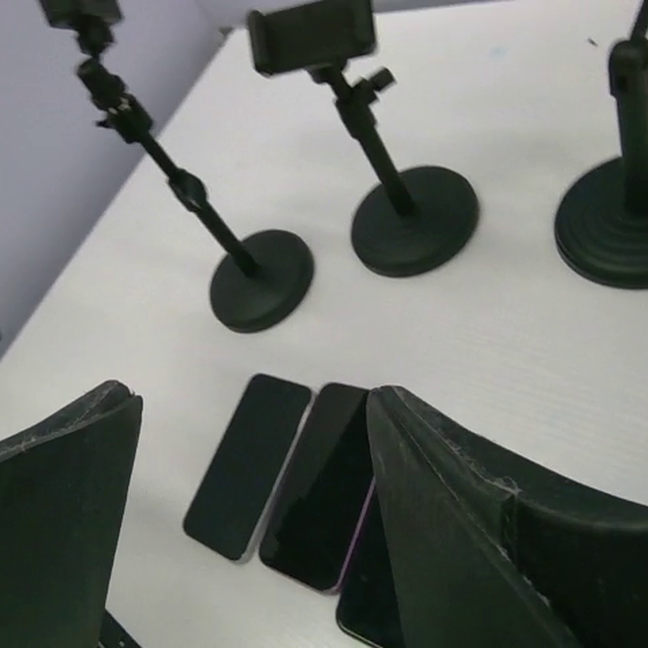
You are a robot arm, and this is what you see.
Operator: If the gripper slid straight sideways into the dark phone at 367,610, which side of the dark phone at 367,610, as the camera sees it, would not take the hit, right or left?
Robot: Right
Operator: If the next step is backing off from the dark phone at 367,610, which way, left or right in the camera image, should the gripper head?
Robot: Left
